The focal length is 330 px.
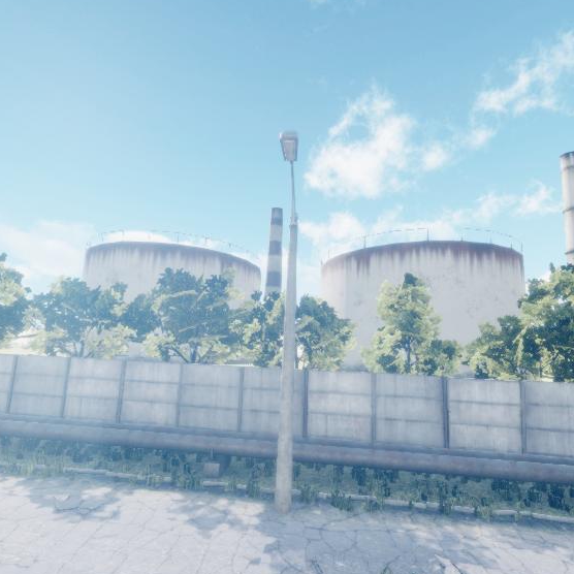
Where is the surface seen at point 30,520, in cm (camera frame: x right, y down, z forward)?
(-650, 594, 795)

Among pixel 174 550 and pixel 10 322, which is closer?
pixel 174 550

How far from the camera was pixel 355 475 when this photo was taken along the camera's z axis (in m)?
11.8

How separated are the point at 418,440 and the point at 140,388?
494 inches

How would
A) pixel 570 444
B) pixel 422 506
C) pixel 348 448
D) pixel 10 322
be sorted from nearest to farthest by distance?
1. pixel 422 506
2. pixel 348 448
3. pixel 570 444
4. pixel 10 322

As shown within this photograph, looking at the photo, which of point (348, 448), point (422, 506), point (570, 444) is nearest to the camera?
point (422, 506)

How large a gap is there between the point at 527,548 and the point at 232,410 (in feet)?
34.7

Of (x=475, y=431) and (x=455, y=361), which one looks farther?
(x=455, y=361)

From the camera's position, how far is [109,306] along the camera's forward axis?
20798mm

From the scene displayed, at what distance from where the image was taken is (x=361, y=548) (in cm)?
761

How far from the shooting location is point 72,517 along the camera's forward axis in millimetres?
8203

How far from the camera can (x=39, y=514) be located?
325 inches

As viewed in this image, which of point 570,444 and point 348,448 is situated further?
point 570,444

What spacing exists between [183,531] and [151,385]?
8.31 metres

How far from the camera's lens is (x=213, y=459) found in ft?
38.0

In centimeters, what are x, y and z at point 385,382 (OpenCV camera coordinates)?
(424, 416, 1422)

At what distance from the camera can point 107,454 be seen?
11.9 m

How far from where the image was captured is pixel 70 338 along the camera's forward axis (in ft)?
72.2

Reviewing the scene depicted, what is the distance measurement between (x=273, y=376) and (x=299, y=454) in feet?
13.1

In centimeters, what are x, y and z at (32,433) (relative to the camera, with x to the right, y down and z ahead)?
(-976, 563, 1216)

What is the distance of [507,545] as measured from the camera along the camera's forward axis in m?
8.11

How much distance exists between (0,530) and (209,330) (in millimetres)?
10765

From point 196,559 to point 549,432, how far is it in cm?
1401
